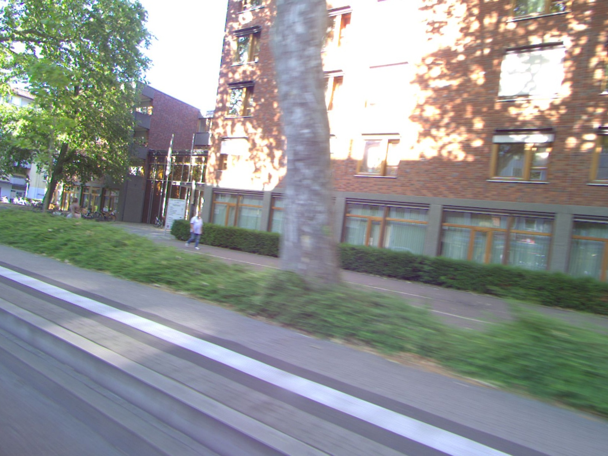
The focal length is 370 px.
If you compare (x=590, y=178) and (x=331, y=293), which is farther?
(x=590, y=178)

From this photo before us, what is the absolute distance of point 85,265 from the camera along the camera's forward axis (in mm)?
7532

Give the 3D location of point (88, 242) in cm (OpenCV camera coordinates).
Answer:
(-460, 31, 822)

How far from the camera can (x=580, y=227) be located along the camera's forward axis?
13.1 metres

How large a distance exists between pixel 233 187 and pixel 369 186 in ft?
27.6

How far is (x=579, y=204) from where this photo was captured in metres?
12.7

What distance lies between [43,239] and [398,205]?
41.7 feet

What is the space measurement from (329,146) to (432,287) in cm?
933

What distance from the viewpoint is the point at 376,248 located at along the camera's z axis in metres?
15.4

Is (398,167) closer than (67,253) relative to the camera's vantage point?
No

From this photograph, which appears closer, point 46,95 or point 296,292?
point 296,292

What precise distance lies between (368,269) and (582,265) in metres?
7.60

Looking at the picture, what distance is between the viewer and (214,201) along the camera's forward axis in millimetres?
22784

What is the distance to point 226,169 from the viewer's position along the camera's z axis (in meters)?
22.9

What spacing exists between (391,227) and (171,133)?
3221cm

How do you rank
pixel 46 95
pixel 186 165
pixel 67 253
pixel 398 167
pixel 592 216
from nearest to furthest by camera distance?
pixel 67 253 → pixel 46 95 → pixel 592 216 → pixel 398 167 → pixel 186 165

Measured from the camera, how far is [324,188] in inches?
212

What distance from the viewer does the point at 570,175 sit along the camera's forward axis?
42.5 feet

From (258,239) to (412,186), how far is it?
747cm

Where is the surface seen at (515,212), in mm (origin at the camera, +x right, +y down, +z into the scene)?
(7955, -556, 13780)

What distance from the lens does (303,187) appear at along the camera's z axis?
17.7ft

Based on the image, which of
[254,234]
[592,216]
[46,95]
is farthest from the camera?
[254,234]

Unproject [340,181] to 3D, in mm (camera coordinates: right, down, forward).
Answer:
(1755, -2109, 17915)
